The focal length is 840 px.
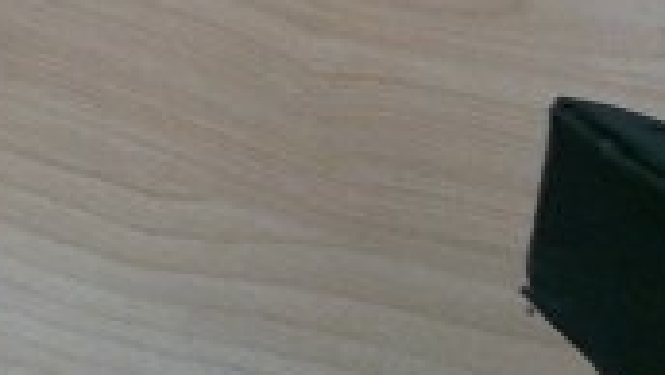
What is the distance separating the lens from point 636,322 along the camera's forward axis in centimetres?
9.0

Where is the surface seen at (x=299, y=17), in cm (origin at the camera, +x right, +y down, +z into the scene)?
(-0.9, -4.8, 23.6)

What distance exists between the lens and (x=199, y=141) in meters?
0.206

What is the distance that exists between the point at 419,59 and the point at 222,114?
5.7cm

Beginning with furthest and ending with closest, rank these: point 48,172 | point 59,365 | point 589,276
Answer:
point 48,172 → point 59,365 → point 589,276

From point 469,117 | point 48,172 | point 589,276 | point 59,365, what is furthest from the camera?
point 469,117

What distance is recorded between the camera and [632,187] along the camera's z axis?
0.088 m

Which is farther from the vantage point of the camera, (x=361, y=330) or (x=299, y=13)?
(x=299, y=13)

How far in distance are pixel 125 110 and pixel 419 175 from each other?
0.242 feet

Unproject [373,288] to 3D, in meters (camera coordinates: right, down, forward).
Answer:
(0.008, 0.021, 0.191)

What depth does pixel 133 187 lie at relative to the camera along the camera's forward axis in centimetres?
19.6

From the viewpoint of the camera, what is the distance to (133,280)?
0.182 m

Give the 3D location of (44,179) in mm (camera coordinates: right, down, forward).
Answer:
(-68, -1, 193)

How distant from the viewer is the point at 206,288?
185 millimetres

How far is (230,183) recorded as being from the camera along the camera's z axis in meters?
0.201

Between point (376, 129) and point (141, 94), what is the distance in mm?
60

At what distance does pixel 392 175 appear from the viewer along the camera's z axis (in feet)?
0.689

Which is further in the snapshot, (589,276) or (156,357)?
(156,357)

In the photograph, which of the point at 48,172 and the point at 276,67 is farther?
the point at 276,67

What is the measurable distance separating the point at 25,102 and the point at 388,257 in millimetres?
97

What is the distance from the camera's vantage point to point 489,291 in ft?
0.643

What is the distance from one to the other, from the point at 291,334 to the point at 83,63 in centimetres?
9.1

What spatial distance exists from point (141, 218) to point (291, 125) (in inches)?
1.83
